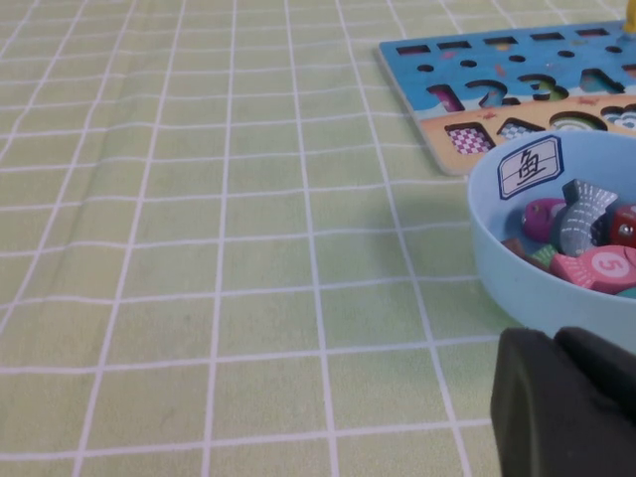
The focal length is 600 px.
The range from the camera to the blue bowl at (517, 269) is two hundred forty-five millimetres.
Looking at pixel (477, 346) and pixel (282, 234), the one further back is pixel (282, 234).
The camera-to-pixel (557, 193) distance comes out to three hundred twenty-three millimetres.
